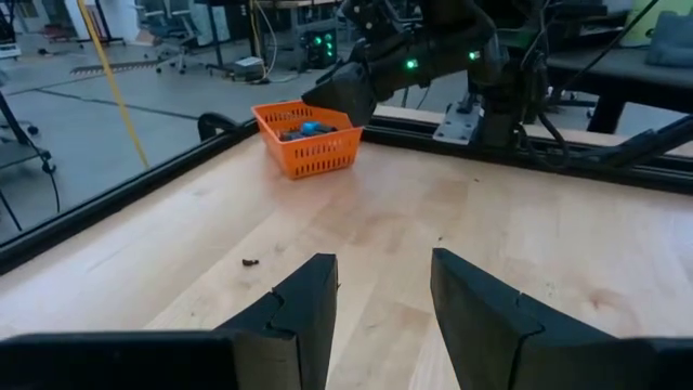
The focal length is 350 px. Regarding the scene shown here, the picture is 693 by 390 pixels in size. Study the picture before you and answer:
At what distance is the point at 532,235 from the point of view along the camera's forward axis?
0.337 m

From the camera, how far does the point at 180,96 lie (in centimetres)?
364.3

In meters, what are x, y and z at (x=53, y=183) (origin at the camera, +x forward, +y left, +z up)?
(2.086, 1.779, 0.089)

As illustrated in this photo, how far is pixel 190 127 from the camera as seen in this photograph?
2.906 meters

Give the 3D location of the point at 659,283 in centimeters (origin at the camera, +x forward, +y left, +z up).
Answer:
(28.1, -25.2, -6.9)

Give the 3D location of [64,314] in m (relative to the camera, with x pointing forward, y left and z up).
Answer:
(0.262, 0.215, -0.088)

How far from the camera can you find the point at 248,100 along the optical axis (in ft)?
11.473

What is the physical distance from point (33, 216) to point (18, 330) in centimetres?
211.6

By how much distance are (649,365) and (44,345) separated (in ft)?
0.205

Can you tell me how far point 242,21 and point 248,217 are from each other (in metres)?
4.847

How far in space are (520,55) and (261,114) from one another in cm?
34.6

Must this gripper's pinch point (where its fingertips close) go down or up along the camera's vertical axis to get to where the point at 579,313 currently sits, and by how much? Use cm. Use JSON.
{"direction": "down", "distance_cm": 6.6}

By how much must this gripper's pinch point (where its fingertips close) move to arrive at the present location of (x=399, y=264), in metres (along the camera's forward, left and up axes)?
(0.196, -0.033, -0.039)

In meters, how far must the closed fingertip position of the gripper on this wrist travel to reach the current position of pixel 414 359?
0.150

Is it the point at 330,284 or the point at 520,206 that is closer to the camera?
the point at 330,284

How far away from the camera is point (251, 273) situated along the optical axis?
0.978 feet

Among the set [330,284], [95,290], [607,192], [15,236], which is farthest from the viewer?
[607,192]

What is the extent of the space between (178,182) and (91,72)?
5.331 meters

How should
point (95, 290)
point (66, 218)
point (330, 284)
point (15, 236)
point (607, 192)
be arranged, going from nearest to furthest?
point (330, 284), point (95, 290), point (15, 236), point (66, 218), point (607, 192)

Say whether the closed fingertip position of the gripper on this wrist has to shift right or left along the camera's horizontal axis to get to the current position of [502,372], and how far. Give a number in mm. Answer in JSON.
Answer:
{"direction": "right", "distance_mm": 18}

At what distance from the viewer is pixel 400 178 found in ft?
1.440

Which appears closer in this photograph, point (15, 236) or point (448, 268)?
point (448, 268)

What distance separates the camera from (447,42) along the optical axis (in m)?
0.328

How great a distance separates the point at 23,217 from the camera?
1809 mm

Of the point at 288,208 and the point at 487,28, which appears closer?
the point at 487,28

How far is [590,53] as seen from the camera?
2.462 feet

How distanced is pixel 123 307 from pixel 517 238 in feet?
1.123
